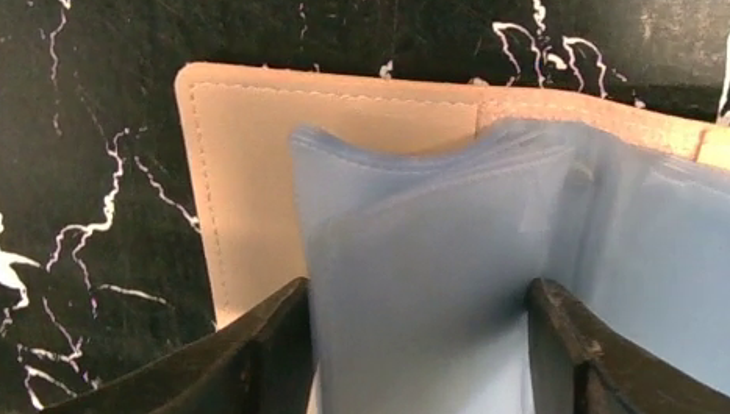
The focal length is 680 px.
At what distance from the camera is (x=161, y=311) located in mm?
177

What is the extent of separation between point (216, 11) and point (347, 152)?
36mm

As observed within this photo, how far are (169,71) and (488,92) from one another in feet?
0.209

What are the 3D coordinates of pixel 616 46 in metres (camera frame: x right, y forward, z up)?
(0.046, 0.120, 0.030)

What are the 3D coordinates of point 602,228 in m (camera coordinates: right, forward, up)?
(0.049, 0.135, -0.004)

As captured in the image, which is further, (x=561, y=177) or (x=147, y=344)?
(x=147, y=344)

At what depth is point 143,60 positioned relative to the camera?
0.142m

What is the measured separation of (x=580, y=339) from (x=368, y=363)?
5.1 cm

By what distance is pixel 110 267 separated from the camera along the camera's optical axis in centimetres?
17.2

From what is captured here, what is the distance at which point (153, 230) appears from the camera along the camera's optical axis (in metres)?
0.164

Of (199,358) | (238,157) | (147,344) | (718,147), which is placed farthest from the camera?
(147,344)

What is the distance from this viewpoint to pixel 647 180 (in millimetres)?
127

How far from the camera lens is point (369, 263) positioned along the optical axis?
0.425ft

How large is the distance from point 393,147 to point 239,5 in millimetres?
39

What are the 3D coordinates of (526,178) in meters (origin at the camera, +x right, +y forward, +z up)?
(0.032, 0.130, 0.006)

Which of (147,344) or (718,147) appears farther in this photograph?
(147,344)

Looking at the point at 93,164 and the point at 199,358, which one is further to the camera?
the point at 93,164

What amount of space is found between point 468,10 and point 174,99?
63 millimetres

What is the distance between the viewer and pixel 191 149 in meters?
0.149

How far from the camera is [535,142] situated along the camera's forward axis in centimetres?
12.8

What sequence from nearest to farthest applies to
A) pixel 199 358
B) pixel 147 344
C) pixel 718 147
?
pixel 199 358 < pixel 718 147 < pixel 147 344

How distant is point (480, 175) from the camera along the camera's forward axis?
0.128m

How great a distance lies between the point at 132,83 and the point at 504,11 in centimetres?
7.6
